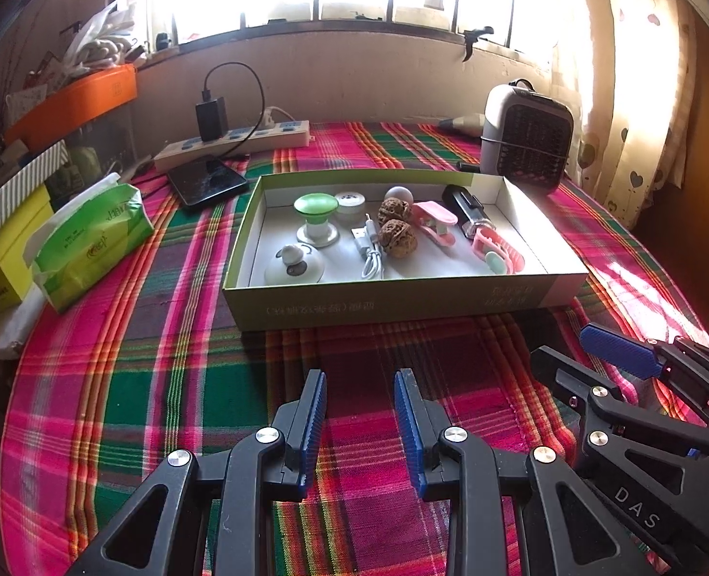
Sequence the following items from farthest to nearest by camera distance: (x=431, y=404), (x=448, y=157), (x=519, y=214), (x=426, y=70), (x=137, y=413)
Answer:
(x=426, y=70) → (x=448, y=157) → (x=519, y=214) → (x=137, y=413) → (x=431, y=404)

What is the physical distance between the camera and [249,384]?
0.147 meters

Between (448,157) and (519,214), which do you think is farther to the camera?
(448,157)

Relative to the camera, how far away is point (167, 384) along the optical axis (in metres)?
0.142

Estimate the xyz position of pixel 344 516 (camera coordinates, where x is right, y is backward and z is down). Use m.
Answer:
(-0.005, -0.101, 0.099)

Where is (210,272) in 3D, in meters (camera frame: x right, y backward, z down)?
(-0.110, -0.208, -0.013)

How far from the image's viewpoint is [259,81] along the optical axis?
0.446m

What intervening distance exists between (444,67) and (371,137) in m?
0.266

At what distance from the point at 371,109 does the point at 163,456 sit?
2.049 feet

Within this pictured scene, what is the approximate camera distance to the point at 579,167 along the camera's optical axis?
0.399 m

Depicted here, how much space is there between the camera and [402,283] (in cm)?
15.2

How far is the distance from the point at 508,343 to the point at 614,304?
0.467 ft

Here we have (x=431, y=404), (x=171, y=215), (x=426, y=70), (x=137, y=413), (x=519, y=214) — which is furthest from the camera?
(x=426, y=70)

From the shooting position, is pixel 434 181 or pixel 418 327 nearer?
pixel 418 327

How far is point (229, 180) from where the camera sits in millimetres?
302

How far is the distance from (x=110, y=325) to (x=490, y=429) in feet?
0.864

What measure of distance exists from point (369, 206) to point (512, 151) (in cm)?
18.8

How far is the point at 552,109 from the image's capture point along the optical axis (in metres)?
0.238

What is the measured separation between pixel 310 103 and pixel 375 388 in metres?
0.553

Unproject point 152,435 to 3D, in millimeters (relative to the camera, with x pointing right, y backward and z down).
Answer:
(-111, -119, 78)

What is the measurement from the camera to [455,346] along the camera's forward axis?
16.6 cm

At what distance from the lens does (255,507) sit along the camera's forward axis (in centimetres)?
4.9
